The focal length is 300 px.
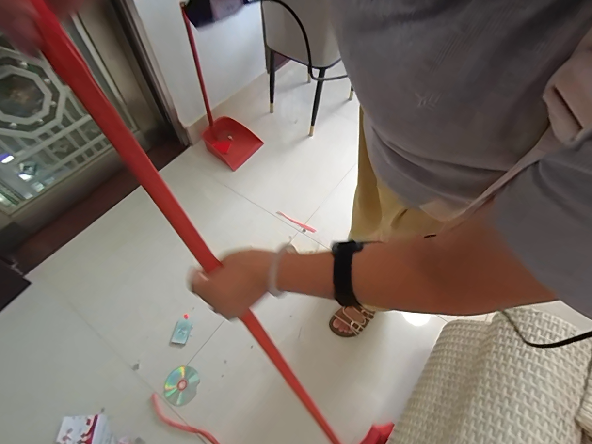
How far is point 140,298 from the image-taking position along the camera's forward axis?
1245mm

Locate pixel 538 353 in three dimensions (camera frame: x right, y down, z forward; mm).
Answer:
(507, 274, 637)

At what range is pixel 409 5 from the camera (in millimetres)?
184

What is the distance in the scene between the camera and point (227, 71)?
1.763 meters

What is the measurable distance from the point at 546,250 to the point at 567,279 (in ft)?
0.057

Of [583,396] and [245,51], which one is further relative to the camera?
[245,51]

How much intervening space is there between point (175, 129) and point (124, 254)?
29.78 inches

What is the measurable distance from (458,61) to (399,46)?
50 mm

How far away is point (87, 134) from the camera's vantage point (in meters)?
1.467

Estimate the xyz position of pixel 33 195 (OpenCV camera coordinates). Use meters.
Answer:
(-1.154, -0.118, 1.335)

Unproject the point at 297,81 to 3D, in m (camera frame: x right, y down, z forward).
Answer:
(0.010, -0.997, 2.155)

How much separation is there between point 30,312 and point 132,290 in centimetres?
36.5

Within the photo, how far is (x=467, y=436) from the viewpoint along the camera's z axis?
1.930ft

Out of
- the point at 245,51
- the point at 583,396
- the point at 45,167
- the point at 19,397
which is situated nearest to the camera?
the point at 583,396

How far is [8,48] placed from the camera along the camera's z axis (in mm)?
1132

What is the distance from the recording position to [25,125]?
119.4cm

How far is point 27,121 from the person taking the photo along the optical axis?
119.6 centimetres

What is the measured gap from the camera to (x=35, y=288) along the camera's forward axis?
48.06 inches

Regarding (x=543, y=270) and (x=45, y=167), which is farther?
(x=45, y=167)

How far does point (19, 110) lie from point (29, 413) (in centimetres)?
107.1

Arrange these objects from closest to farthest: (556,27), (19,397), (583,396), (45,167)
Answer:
1. (556,27)
2. (583,396)
3. (19,397)
4. (45,167)

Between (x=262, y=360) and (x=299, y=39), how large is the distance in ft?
4.569
